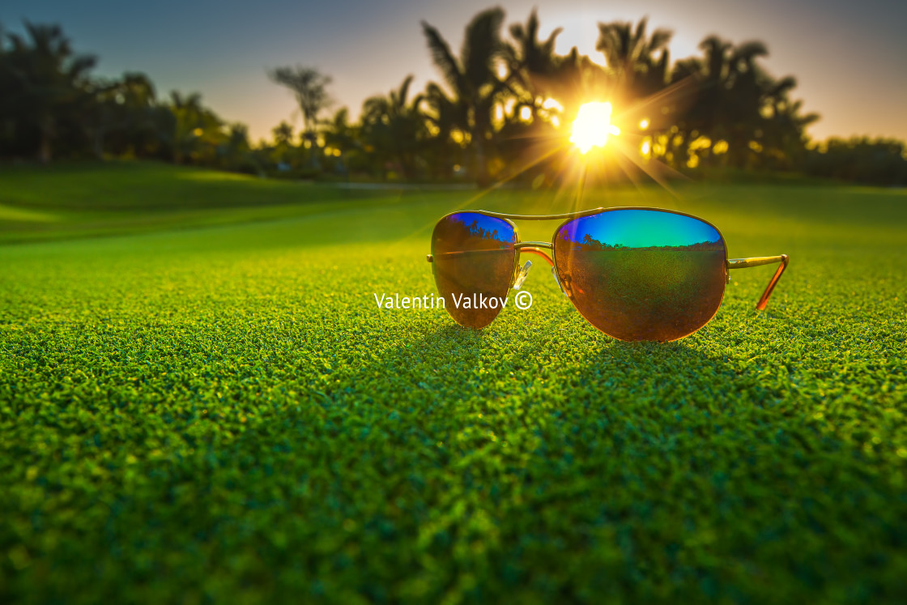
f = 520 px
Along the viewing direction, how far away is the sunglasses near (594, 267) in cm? approximately 23.1 cm
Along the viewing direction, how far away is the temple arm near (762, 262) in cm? approximately 20.7 cm
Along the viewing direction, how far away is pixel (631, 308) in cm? approximately 21.6 cm
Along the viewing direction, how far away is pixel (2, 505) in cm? approximately 12.4 cm
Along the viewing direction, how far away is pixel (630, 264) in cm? approximately 22.6 cm
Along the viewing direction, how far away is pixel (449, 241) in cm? approximately 27.7 cm
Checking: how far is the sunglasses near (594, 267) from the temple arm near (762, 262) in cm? approximately 6.5 cm
